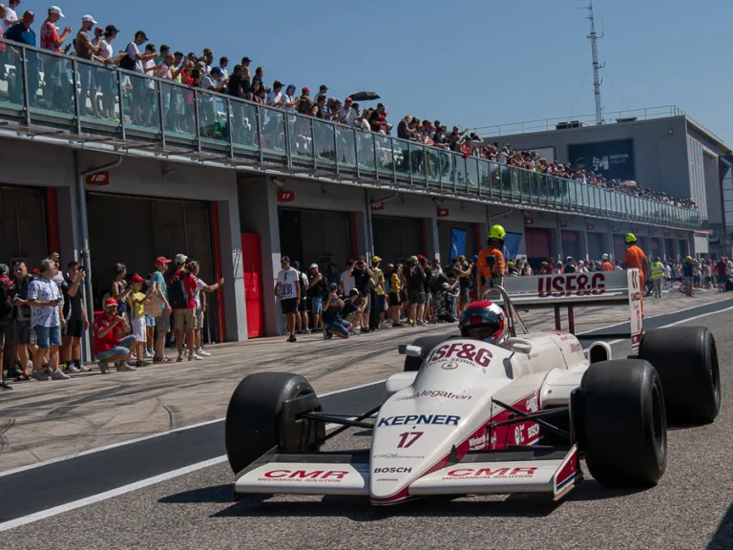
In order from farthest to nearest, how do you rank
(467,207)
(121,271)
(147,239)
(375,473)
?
(467,207), (147,239), (121,271), (375,473)

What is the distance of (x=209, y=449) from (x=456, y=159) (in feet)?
86.6

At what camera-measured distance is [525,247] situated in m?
44.3

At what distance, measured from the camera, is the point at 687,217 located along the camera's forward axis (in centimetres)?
7493

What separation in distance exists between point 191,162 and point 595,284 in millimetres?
12995

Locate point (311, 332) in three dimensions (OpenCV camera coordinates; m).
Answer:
(-1.40, 1.47, 25.47)

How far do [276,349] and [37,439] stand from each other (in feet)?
34.5

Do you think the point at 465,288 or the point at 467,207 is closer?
the point at 465,288

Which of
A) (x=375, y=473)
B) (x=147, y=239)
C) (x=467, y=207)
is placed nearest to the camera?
(x=375, y=473)

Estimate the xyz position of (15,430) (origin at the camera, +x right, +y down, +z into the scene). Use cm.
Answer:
(-373, 165, 1067)

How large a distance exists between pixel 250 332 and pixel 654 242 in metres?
52.2

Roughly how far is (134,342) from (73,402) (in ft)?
14.6

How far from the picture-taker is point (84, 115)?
1771 cm

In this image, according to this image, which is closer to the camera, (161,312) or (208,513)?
(208,513)

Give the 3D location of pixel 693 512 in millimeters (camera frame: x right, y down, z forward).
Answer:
(1741, 1263, 5297)

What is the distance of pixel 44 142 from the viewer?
57.8 ft

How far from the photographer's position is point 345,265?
30512 millimetres

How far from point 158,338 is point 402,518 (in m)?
13.7

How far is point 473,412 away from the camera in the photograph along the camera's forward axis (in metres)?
6.13

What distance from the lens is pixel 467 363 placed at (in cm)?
668

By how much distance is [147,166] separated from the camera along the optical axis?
21.6m

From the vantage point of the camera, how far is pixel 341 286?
2625 centimetres

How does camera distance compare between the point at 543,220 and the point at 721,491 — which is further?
the point at 543,220
